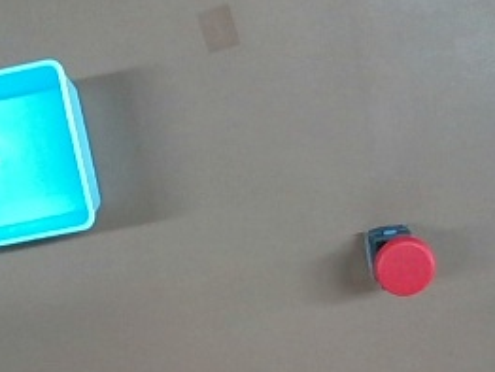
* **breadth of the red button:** 40 millimeters
